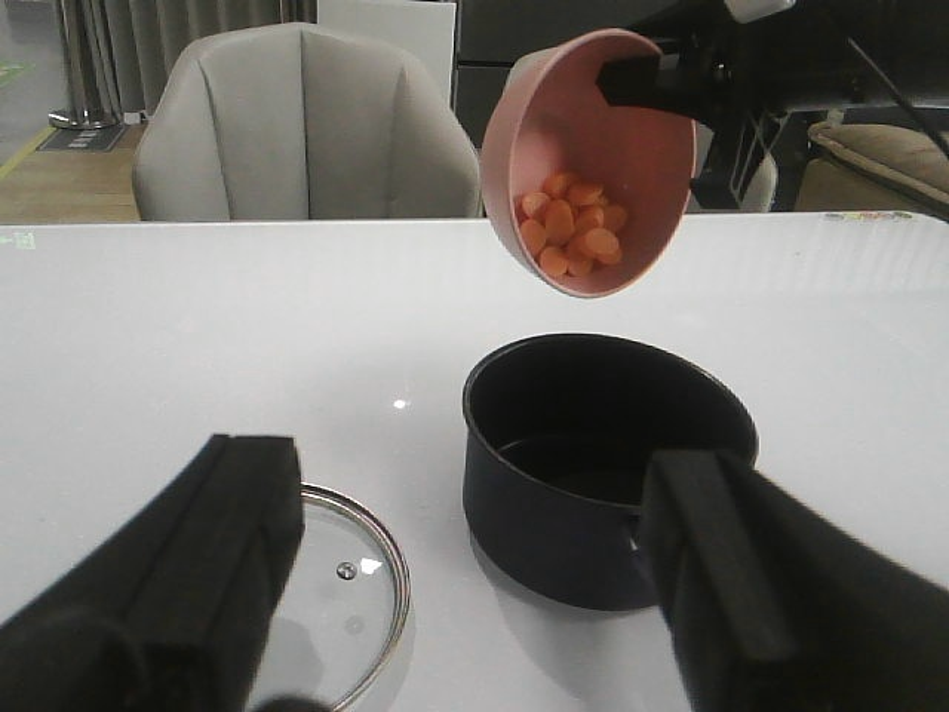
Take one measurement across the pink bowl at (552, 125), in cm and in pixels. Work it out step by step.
Physical span ≈ 12.5 cm
Opposite edges: (537, 56), (640, 274)
Span in pixels = sqrt((640 - 537)^2 + (274 - 56)^2) = 241 px
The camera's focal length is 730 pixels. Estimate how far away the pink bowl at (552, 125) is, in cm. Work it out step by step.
Distance = focal length * physical span / span in pixels = 730 * 12.5 / 241 = 37.9 cm
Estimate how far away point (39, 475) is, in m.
0.47
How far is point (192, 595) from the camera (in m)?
0.08
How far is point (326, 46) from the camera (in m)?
1.09
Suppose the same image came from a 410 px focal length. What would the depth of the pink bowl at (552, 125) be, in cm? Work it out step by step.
Distance = focal length * physical span / span in pixels = 410 * 12.5 / 241 = 21.3 cm
